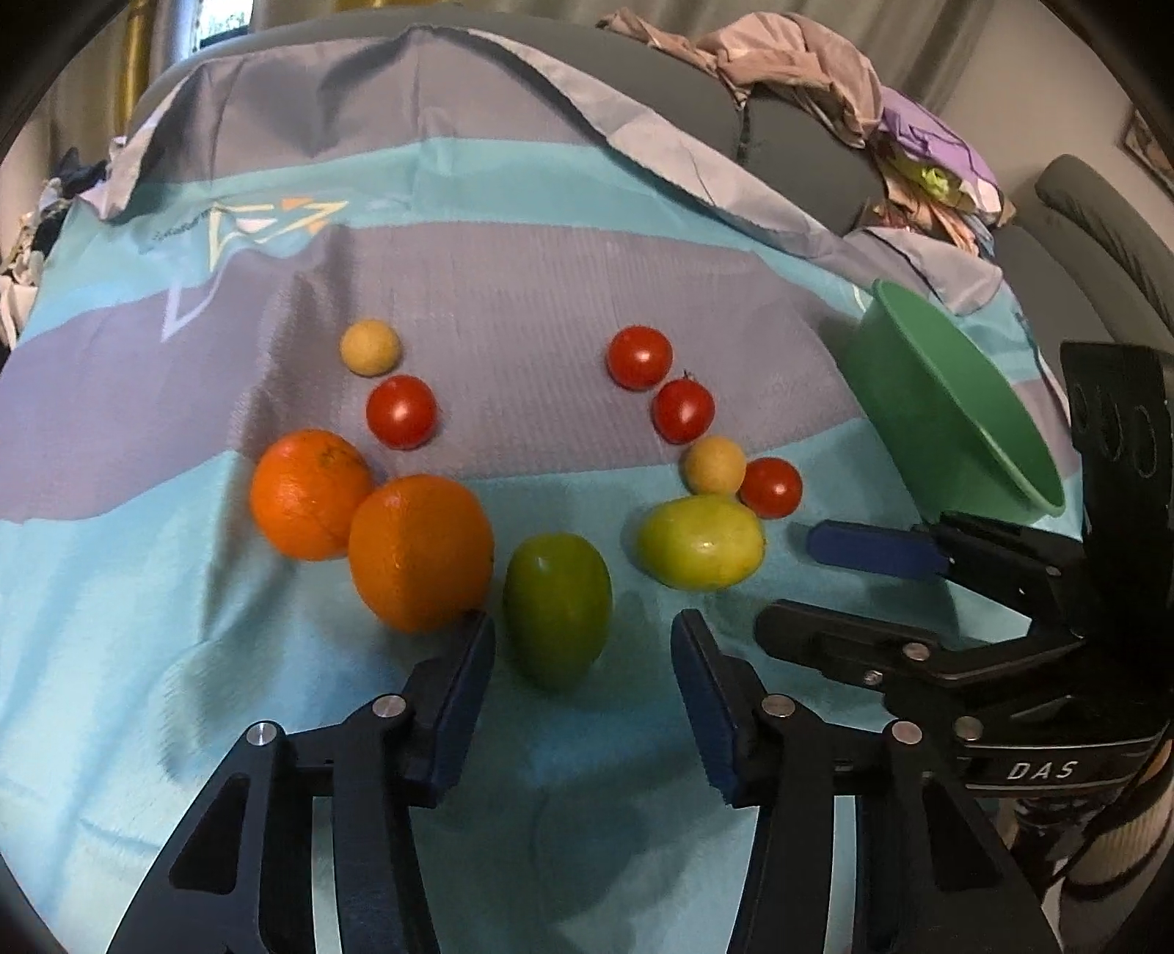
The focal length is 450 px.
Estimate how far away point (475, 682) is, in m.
0.09
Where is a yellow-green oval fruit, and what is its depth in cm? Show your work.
Pixel: (706, 541)
Opposite edges: (636, 552), (764, 535)
Span in pixels = sqrt((764 - 636)**2 + (552 - 535)**2) = 129 px
Physical span ~ 4.4 cm
Distance = focal length * physical span / span in pixels = 450 * 4.4 / 129 = 15.3 cm
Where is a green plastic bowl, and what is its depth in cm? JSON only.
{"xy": [963, 442], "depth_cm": 16.2}
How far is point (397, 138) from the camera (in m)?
0.31
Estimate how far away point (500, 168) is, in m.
0.34
